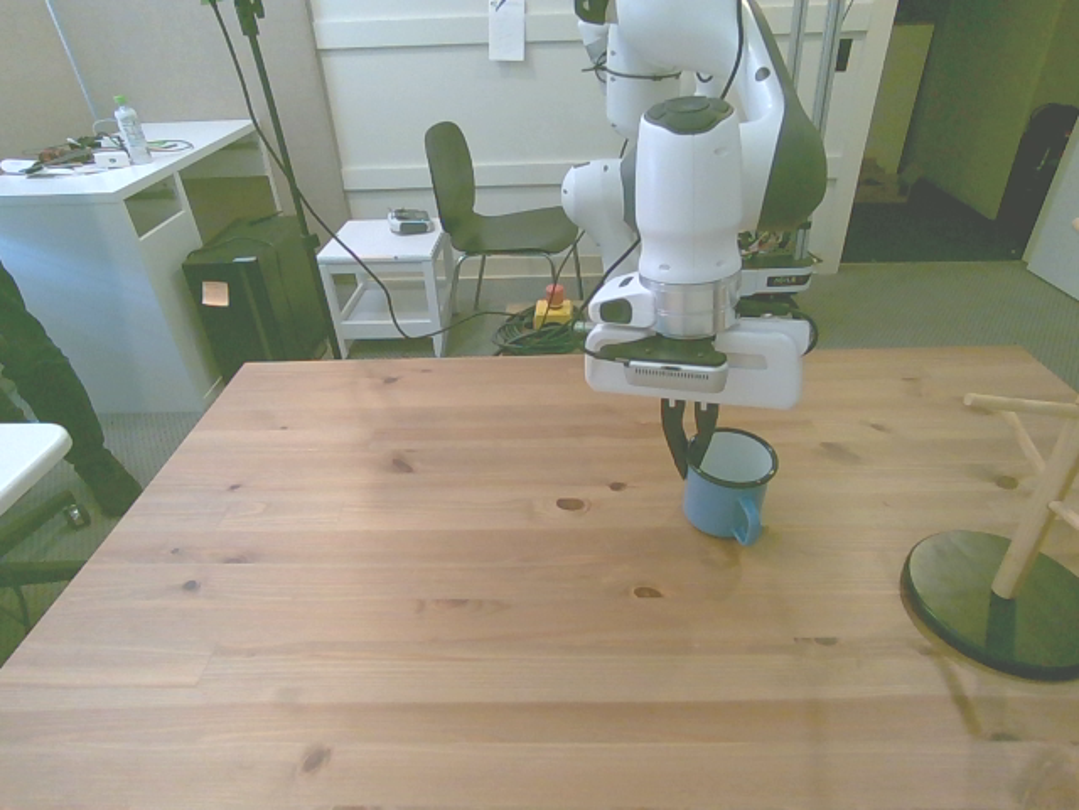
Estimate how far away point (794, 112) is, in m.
0.587
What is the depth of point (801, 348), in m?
0.565
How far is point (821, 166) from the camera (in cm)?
56.6
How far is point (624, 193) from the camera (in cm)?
58.2
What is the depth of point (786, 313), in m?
0.553
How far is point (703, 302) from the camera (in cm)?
54.2
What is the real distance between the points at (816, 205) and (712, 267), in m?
0.138
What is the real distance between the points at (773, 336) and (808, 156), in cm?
15.5
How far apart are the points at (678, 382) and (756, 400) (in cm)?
7.0
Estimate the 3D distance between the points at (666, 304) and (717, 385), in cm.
9.8
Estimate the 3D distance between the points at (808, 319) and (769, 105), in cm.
21.0
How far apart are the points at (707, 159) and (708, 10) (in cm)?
25.3
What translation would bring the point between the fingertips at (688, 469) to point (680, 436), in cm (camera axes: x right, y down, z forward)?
-1.5, -3.6, -3.0
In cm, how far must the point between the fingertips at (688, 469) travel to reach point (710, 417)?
7.7
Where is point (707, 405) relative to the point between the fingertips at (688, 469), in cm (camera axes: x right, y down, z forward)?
0.4, -6.6, -5.9
